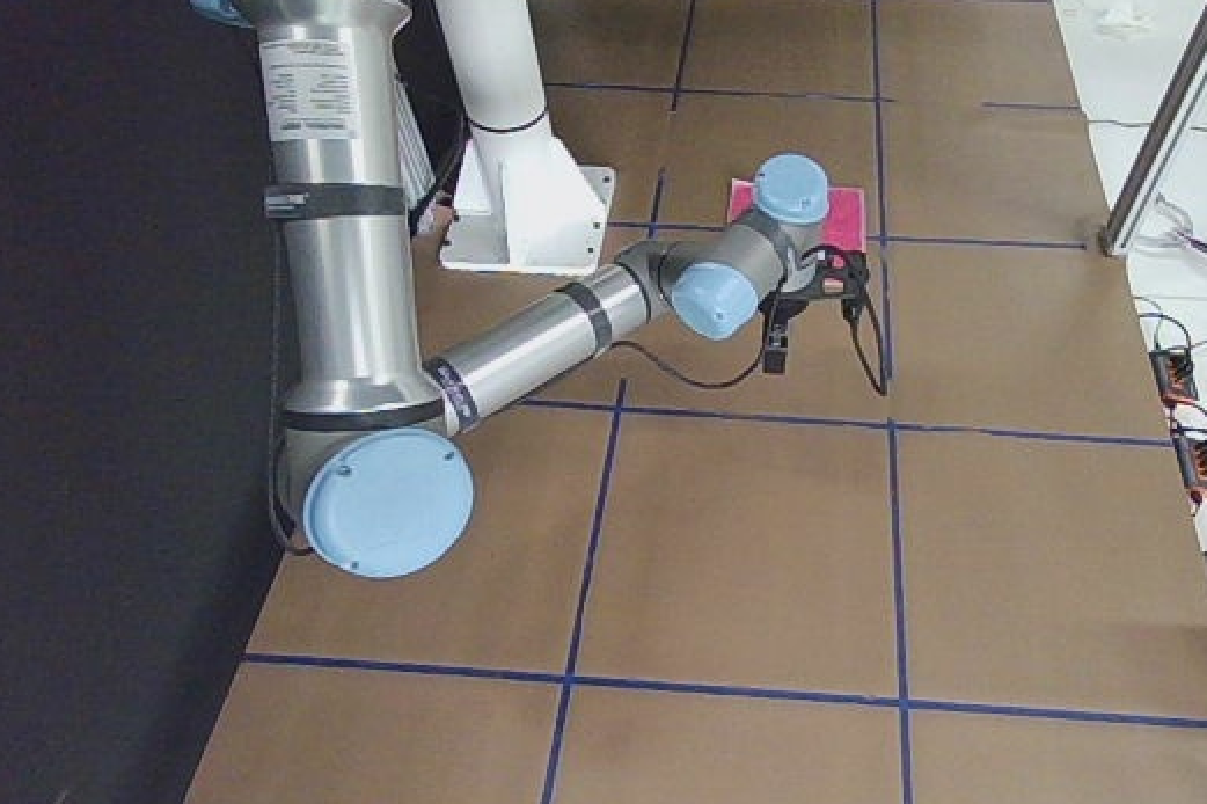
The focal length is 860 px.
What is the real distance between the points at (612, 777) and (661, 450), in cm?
44.6
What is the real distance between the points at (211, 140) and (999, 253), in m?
1.152
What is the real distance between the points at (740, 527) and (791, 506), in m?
0.076
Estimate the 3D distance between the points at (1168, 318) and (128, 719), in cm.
162.2
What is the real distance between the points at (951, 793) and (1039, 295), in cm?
81.0
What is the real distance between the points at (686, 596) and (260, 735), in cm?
51.6
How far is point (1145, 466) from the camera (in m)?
1.198
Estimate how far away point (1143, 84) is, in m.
1.907
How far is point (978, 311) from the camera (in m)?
1.372
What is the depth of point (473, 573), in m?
1.102
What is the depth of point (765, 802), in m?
0.944
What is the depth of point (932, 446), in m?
1.220
